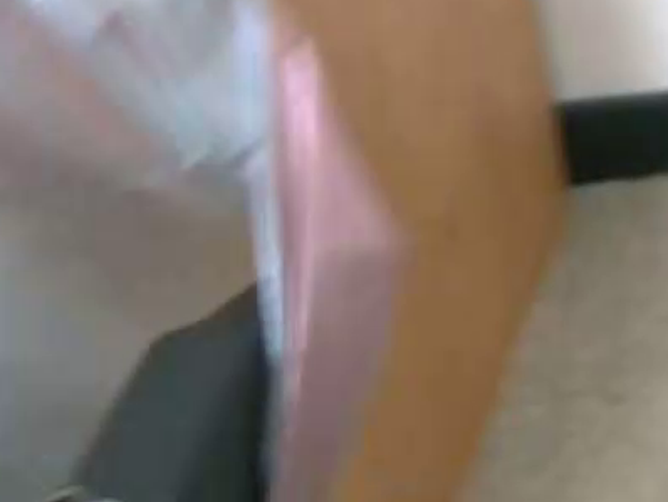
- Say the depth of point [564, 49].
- 22.6 in
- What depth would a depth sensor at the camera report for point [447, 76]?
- 18.1 in
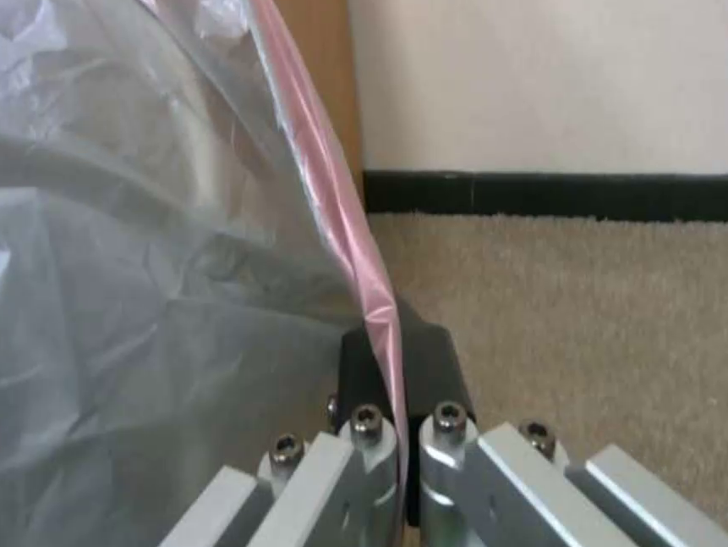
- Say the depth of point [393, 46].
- 22.0 in
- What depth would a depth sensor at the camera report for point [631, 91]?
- 21.0 in
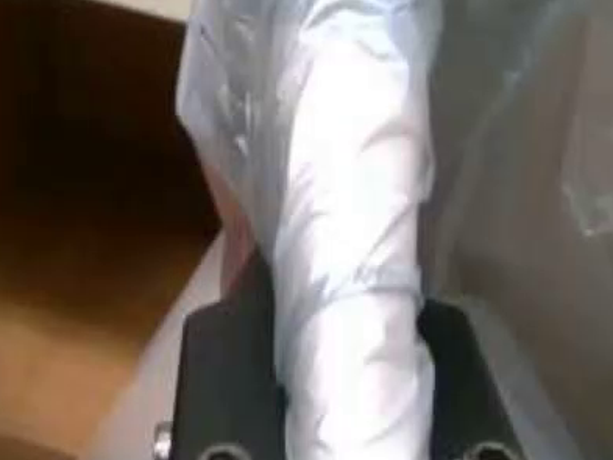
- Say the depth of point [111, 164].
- 26.4 in
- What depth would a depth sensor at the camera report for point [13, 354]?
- 20.0 in
